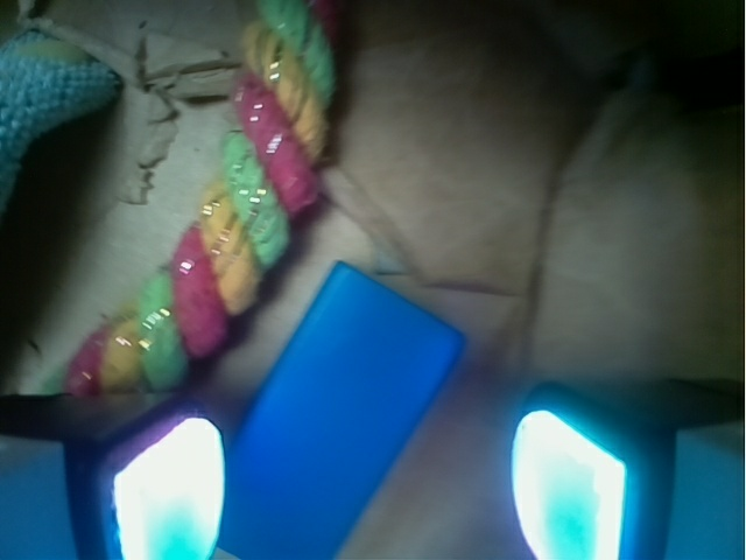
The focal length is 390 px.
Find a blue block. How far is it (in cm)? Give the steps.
Location: (338, 425)
Edges: (260, 391), (389, 468)
Apparent size = √((389 − 260)² + (468 − 391)²) = 150 px
Physical size ≈ 3.0 cm
Depth = focal length × physical size ÷ apparent size = 390 × 3.0 ÷ 150 = 7.8 cm
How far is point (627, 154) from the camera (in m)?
0.087
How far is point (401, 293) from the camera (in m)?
0.087
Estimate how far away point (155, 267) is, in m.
0.087
